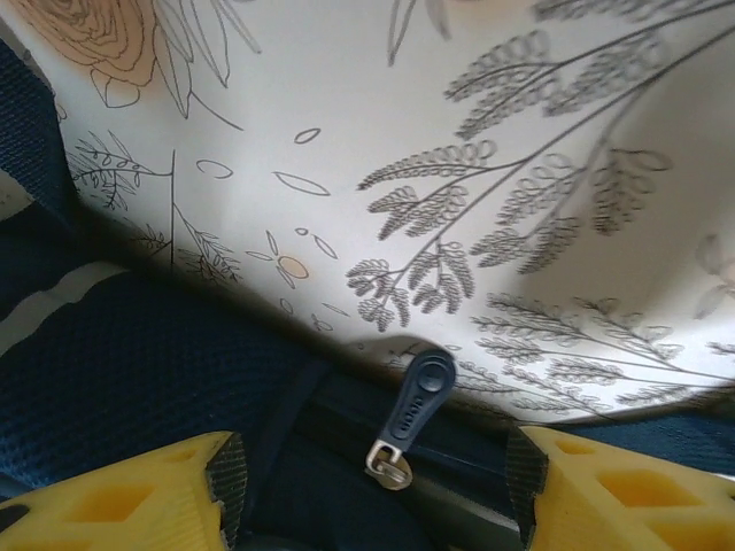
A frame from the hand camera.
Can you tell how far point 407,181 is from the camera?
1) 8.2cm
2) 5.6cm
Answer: 1)
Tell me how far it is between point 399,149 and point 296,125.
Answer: 2.1cm
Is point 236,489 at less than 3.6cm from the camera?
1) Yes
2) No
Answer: 2)
